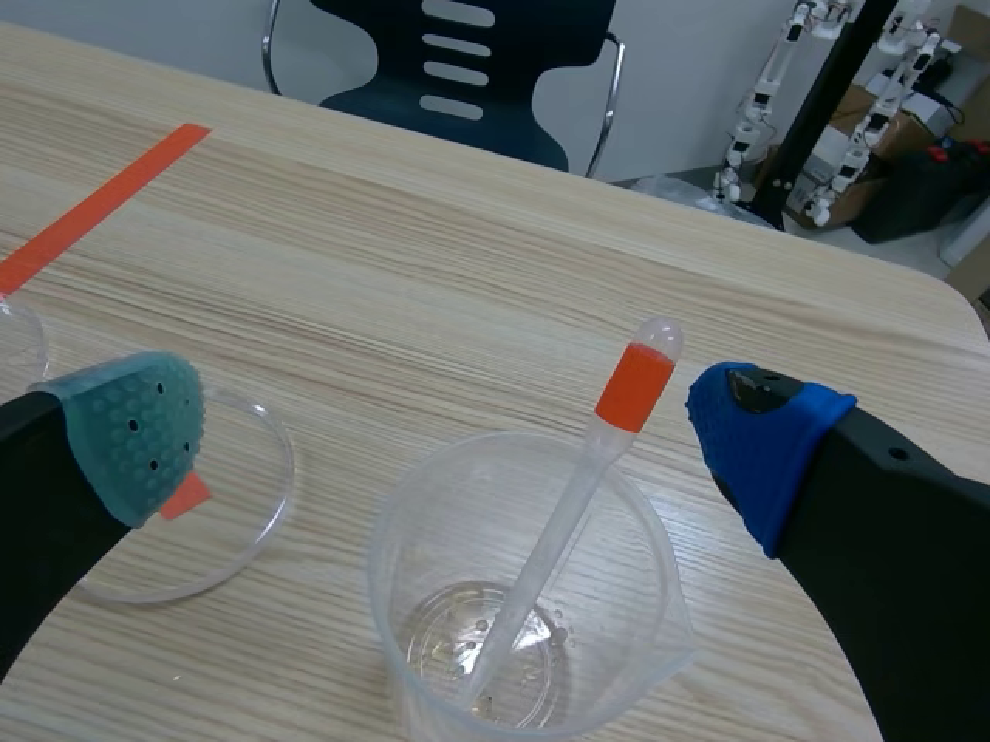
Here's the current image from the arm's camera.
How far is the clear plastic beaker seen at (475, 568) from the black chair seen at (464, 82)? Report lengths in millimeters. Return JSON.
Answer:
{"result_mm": 935}
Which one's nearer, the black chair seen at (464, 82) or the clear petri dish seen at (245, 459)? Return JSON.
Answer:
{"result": "clear petri dish"}
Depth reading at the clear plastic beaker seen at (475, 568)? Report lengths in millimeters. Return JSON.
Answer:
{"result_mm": 238}
